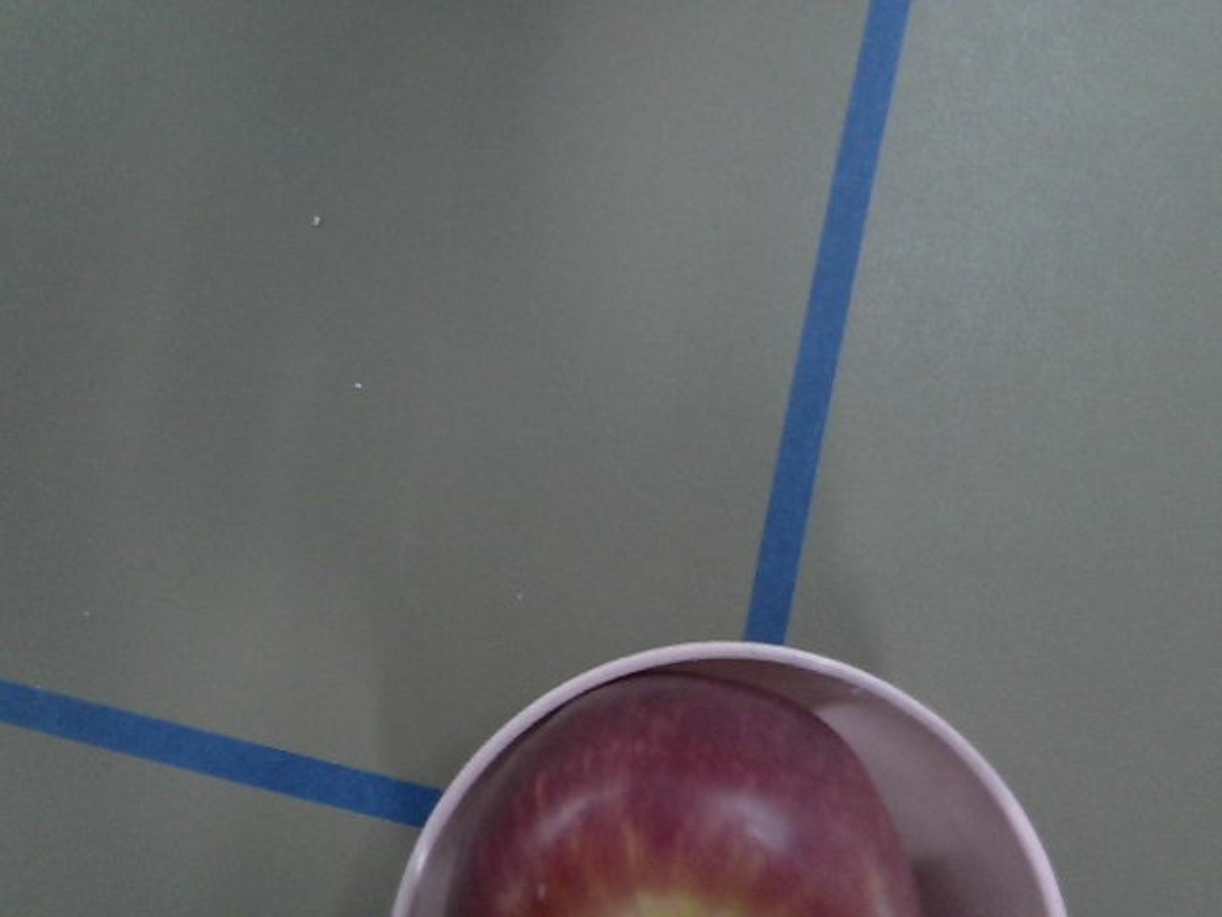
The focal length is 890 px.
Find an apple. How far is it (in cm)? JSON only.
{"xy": [673, 793], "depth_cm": 14.8}
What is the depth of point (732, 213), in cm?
22.8
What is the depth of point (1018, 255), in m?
0.223
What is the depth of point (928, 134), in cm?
22.7
